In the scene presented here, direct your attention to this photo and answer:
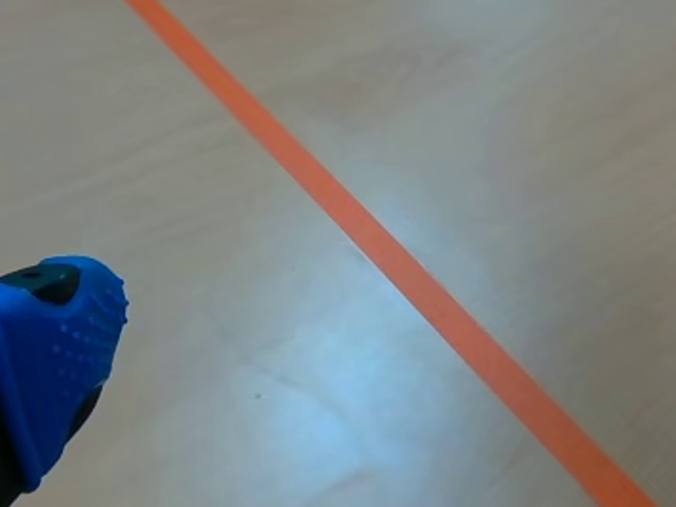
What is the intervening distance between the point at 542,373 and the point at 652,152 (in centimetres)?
17.1

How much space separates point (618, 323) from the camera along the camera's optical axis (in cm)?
35.9

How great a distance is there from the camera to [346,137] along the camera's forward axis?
440 mm

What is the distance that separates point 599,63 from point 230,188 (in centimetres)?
25.6

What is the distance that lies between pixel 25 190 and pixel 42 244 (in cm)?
4.2

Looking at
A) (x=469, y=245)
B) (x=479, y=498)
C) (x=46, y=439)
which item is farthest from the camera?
(x=469, y=245)

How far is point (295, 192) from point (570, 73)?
0.666 ft

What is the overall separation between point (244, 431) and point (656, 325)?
202mm

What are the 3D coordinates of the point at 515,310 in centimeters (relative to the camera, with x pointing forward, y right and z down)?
(36.4, 8.7, 2.8)

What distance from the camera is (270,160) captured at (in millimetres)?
429

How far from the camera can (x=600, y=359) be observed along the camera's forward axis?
34.6cm

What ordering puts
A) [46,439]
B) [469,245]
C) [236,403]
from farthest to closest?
[469,245] > [236,403] > [46,439]

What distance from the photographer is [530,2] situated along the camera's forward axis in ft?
1.725

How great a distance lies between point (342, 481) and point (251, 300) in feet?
0.333

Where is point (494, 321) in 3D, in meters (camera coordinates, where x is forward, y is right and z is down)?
(0.360, 0.076, 0.033)

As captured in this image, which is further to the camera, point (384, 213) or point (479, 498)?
point (384, 213)

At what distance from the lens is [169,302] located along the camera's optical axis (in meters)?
0.367

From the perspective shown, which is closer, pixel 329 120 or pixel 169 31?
pixel 329 120

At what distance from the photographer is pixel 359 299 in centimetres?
36.8

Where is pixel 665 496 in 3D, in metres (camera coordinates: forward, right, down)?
(0.305, 0.136, 0.101)

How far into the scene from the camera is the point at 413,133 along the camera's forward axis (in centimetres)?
44.3

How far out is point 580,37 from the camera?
0.502 metres

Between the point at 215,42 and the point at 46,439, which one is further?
the point at 215,42
